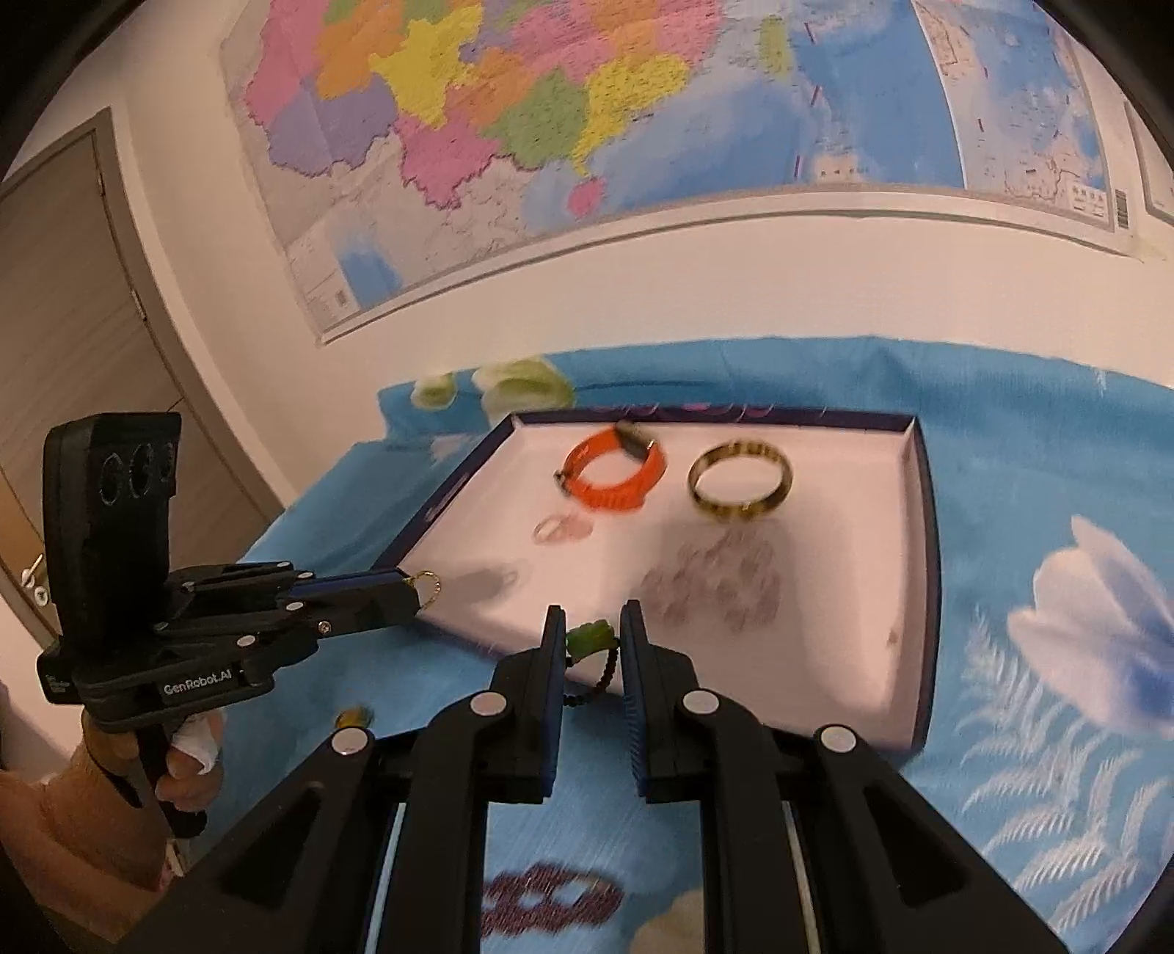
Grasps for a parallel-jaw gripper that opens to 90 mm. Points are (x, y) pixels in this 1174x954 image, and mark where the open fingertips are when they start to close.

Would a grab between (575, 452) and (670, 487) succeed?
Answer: Yes

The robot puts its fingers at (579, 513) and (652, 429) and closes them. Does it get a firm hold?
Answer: No

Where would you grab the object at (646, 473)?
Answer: [[581, 522], [676, 451]]

